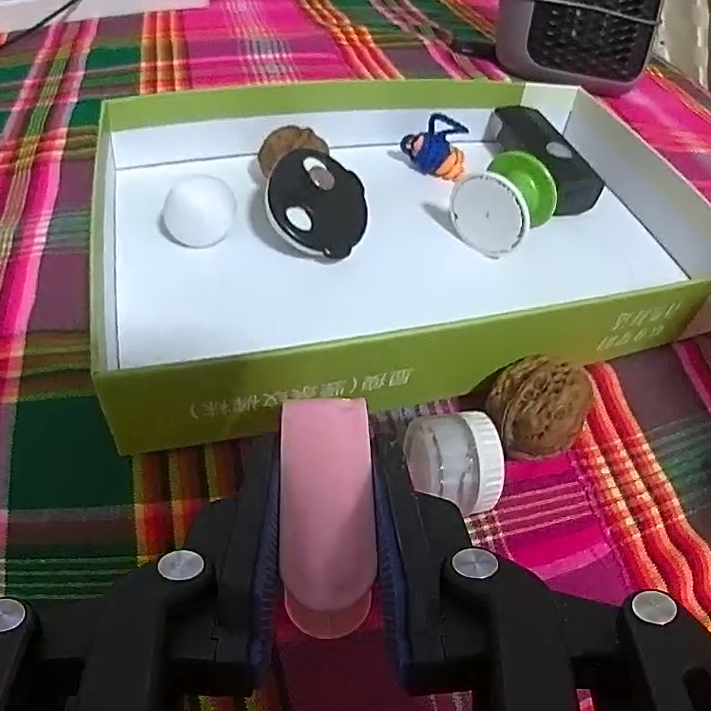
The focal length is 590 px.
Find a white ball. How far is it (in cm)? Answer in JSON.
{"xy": [199, 211], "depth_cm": 19.9}
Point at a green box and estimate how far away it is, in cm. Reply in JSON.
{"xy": [151, 138], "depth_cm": 23.7}
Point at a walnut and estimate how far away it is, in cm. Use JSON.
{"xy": [542, 400], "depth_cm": 14.7}
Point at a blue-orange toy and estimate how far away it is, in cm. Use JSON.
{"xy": [431, 151], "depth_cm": 24.8}
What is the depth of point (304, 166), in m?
0.21
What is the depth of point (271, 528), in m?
0.09
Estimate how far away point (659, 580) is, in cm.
13.3
